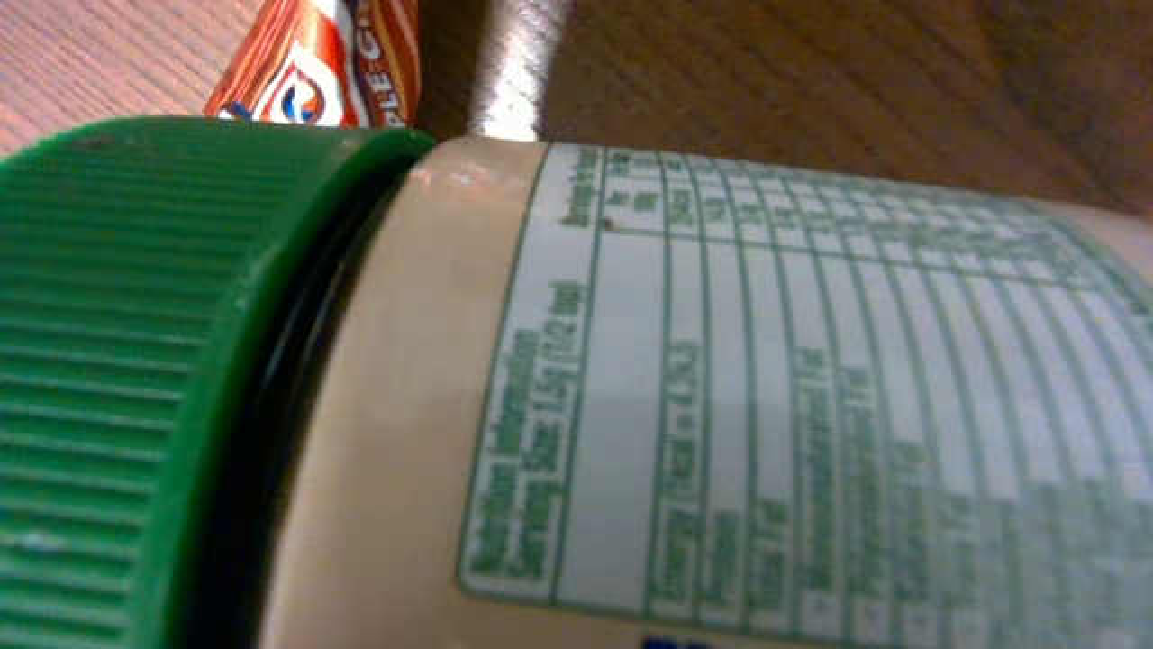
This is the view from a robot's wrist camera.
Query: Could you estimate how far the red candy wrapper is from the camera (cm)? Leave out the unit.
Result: 7.9
